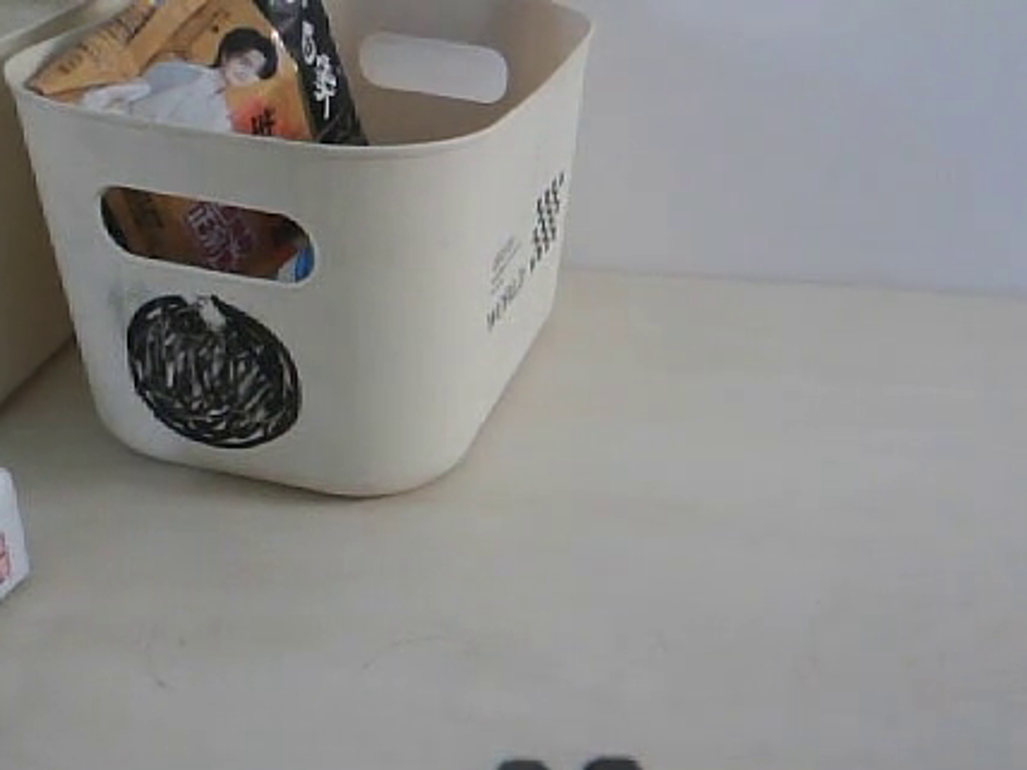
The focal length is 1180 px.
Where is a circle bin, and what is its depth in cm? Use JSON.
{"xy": [433, 226], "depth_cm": 39.6}
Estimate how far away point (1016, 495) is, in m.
0.504
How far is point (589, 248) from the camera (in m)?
0.659
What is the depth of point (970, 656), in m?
0.415
